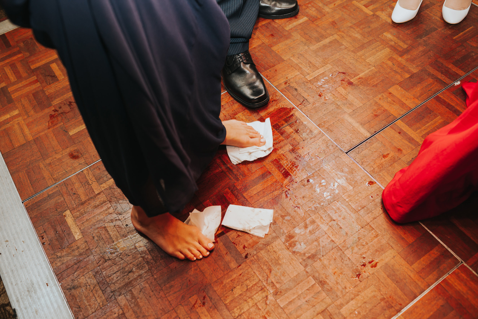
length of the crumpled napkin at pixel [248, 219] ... 12.2 cm
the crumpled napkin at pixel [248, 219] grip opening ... 6.5 cm
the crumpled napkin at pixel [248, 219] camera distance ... 101.3 cm
